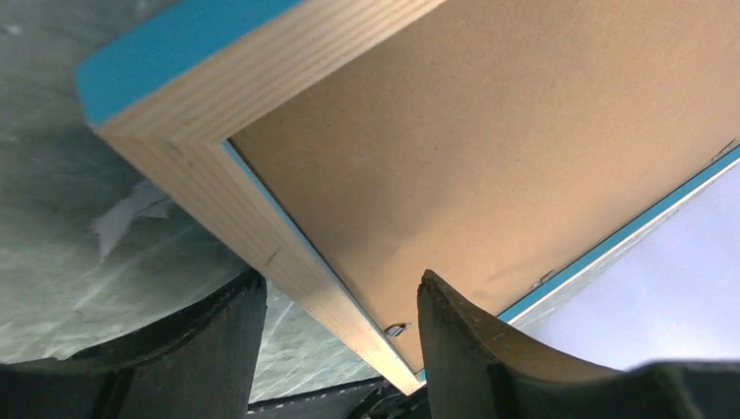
Give the depth of the spot at pixel <205, 91> relative to the camera. (in cm) Just the number. 6.8
How far off is the spot at pixel <152, 371> from the spot at pixel <454, 356> (cm)? Just the number. 5.5
Say how much deeper the spot at pixel <523, 163> sits than the spot at pixel <454, 356>. (in cm) Just the number. 8.8
Depth estimate for the spot at pixel <595, 127>, please. (in cm) Just the number. 18.6
Please determine whether the spot at pixel <230, 102> is closer to the camera than the spot at pixel <391, 315>. yes
How much distance separates the camera from the spot at pixel <152, 371> (cm)? Just the number. 6.3
